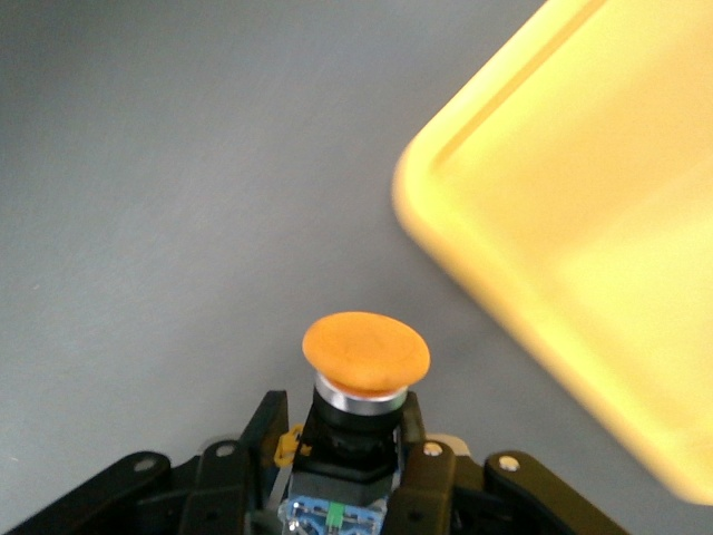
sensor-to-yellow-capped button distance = 12.7 cm
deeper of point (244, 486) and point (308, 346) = Point (308, 346)
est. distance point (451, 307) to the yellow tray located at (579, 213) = 9.4 cm
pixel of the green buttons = Not visible
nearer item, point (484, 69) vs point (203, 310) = Point (484, 69)
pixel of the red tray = Not visible
